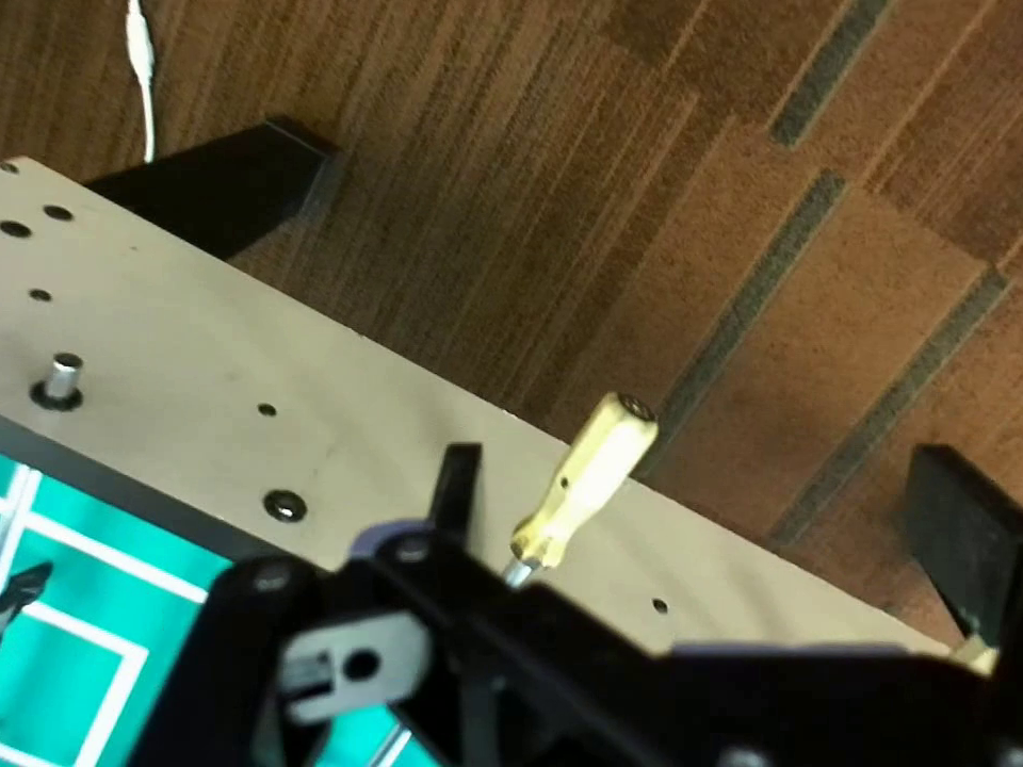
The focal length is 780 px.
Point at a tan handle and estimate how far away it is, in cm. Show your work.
Position in the image: (617, 435)
Endpoints: (558, 467), (608, 501)
Size in the image = sqrt((608 - 558)^2 + (501 - 467)^2) = 60 px
Real size: about 3.6 cm
Distance = focal length * real size / size in the image = 780 * 3.6 / 60 = 46.8 cm
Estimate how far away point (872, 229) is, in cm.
122.1
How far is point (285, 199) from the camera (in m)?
1.074
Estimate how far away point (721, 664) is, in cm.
9.5
